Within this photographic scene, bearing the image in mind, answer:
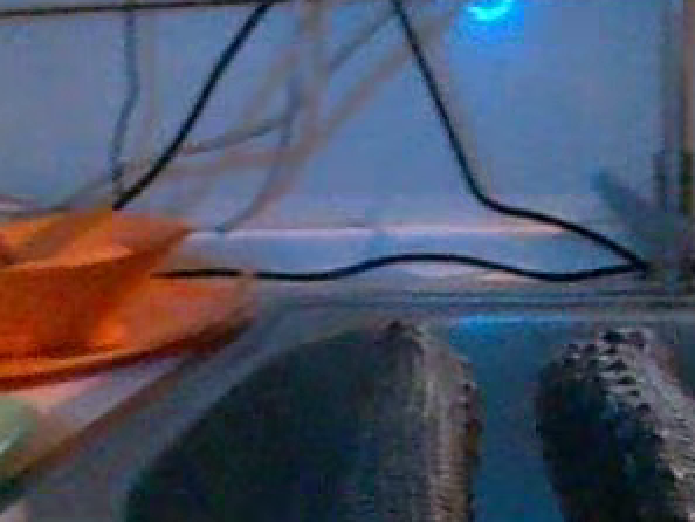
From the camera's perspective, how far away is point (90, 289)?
0.52 meters

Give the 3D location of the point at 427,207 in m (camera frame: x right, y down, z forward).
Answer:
(0.060, -0.040, 0.695)

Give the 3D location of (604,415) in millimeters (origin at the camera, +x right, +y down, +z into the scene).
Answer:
(22, 13, 80)

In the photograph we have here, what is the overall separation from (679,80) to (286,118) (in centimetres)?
28.2

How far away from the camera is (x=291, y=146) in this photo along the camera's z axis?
710 millimetres

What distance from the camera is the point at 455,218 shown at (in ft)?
2.27

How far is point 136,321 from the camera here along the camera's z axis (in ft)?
1.83

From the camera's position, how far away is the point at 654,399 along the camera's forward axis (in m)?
0.08

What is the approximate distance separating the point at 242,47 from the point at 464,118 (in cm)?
16.8

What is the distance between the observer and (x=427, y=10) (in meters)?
0.66

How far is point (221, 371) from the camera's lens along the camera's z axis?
518mm

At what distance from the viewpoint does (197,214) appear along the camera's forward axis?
0.74 metres

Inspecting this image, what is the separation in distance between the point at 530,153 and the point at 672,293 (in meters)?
0.14

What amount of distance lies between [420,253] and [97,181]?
0.25m

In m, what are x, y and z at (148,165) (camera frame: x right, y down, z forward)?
(-0.147, -0.071, 0.727)

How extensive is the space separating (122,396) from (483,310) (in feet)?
0.78

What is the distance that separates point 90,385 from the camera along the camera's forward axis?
0.50m

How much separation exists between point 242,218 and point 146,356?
8.73 inches
